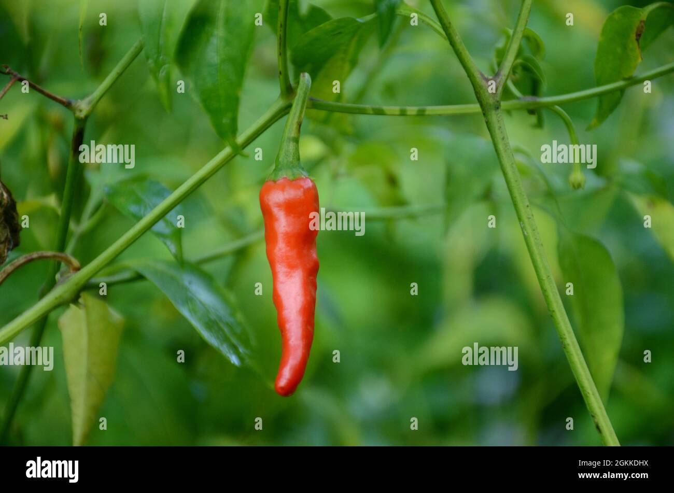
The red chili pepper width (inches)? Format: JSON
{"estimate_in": 0.5}
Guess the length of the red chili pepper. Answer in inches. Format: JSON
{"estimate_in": 3.1}
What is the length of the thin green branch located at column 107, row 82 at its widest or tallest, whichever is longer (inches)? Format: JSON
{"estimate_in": 1.0}
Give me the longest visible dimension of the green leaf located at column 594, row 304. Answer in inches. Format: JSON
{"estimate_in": 2.0}
